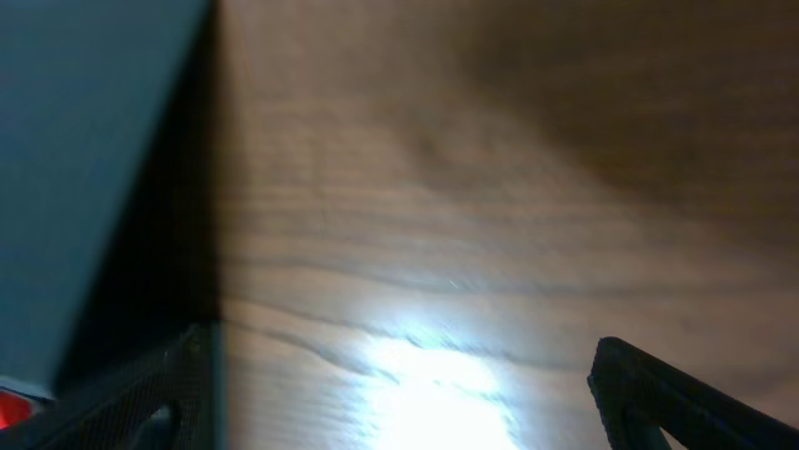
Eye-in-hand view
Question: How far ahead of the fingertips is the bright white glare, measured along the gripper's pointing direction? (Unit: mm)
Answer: 56

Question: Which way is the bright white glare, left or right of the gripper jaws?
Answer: right

